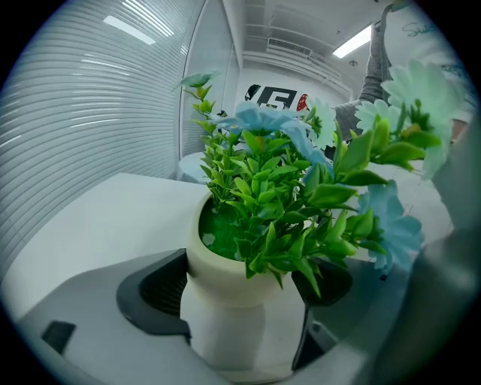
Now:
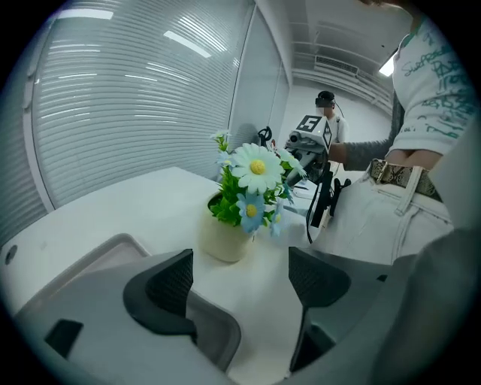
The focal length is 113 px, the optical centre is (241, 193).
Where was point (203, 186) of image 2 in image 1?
[163, 191]
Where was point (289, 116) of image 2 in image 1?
[241, 100]
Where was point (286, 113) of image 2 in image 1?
[238, 97]
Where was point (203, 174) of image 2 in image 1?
[158, 175]
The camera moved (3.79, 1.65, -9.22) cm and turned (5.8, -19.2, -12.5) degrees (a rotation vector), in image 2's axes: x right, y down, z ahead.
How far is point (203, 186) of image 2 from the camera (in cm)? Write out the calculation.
Match in image 1: (163, 191)
Lens distortion: too large to triangulate
Depth by eye ≈ 39.1 cm
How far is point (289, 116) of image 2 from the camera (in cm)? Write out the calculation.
Match in image 1: (241, 100)
Lens distortion: too large to triangulate
Depth by eye ≈ 237.2 cm
